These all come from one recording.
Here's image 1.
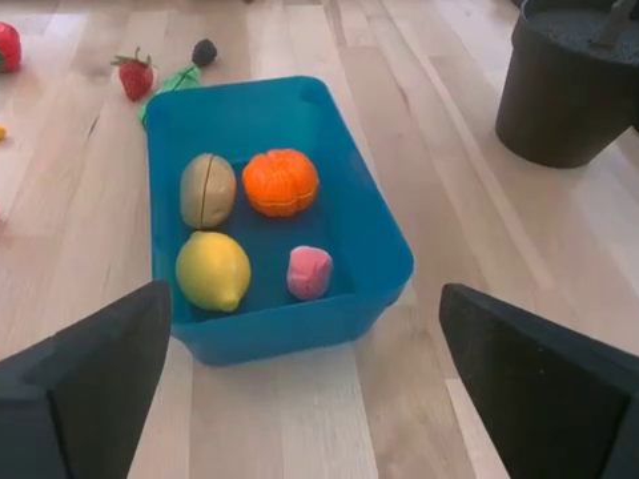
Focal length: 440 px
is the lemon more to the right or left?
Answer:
Left.
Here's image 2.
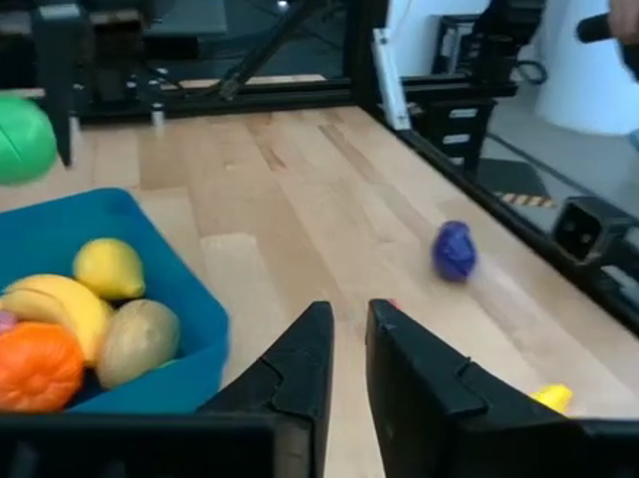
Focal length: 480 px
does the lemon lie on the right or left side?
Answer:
Left.
